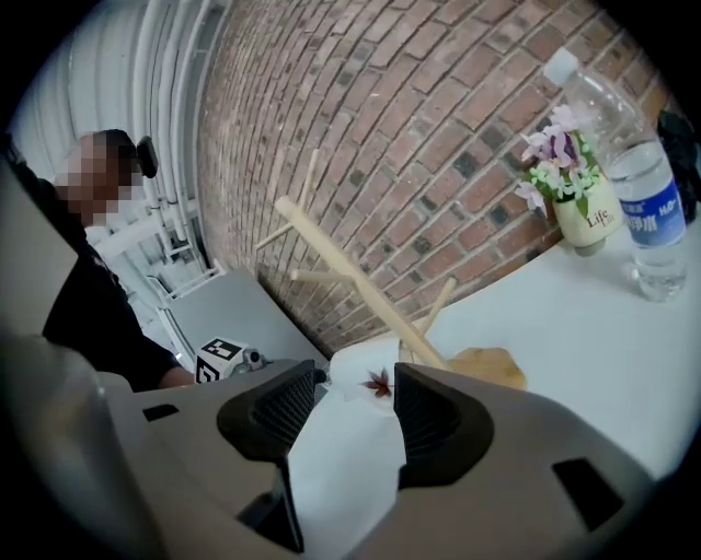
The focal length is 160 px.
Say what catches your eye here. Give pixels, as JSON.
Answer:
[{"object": "white cup", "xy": [372, 377]}]

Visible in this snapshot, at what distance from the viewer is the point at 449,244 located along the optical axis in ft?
1.118

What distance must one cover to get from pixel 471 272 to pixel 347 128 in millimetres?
461

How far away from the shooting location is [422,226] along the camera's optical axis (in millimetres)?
358

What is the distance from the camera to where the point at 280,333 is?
0.836 m

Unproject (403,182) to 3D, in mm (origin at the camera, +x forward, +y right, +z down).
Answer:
(330, 120, -220)

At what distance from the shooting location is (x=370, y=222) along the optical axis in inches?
16.78

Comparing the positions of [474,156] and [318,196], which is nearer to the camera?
[474,156]

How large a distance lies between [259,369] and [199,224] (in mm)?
2208

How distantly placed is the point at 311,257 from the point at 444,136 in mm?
552

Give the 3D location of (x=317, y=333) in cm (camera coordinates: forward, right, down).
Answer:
(94.3, -19.5, 31.4)

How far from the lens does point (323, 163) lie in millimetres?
407

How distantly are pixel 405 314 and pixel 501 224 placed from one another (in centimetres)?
35.8

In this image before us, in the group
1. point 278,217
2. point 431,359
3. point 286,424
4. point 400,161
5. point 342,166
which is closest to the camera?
point 286,424

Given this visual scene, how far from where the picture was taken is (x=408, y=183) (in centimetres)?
32.7

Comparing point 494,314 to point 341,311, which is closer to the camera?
point 494,314

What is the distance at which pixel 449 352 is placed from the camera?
269 mm

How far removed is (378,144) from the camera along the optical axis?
31.3cm
